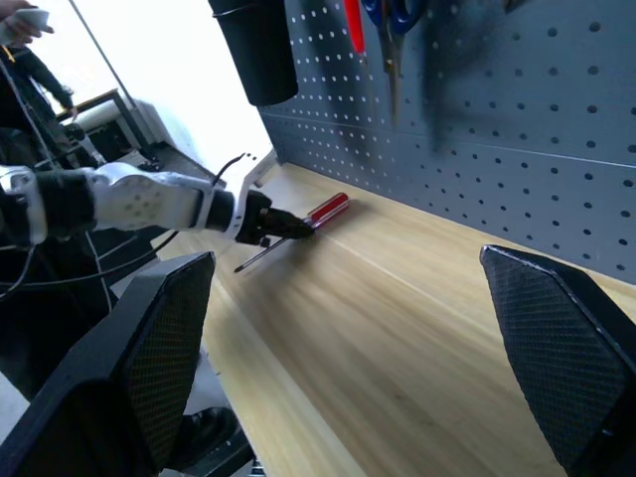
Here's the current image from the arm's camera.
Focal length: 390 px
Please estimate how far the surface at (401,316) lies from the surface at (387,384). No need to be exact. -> 69 millimeters
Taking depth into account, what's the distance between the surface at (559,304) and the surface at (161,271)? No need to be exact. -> 78 millimeters
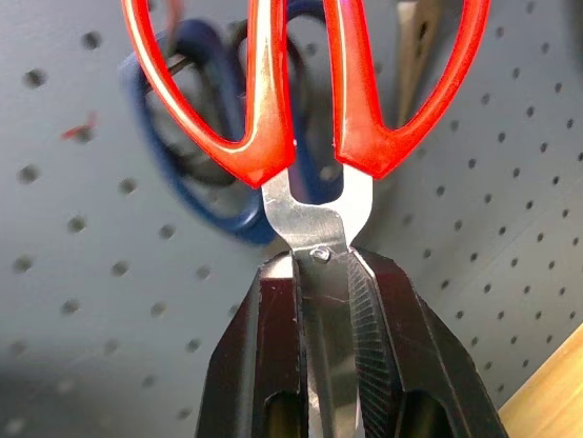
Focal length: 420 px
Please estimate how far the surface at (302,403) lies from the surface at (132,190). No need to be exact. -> 128 millimeters
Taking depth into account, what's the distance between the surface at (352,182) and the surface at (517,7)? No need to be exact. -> 188 millimeters
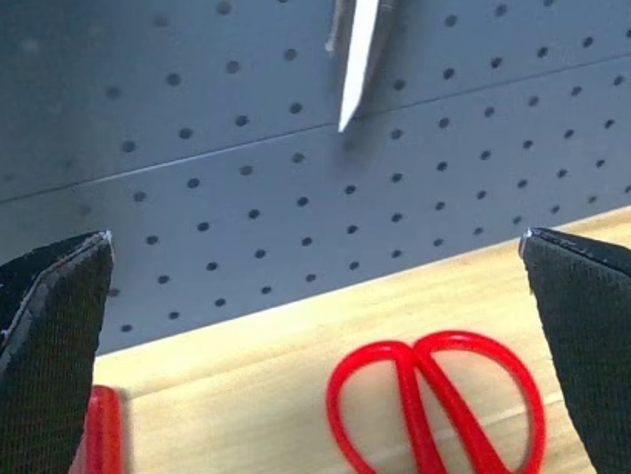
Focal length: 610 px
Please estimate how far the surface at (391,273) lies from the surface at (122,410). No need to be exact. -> 160 millimeters
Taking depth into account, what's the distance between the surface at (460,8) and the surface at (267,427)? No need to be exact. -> 203 millimeters
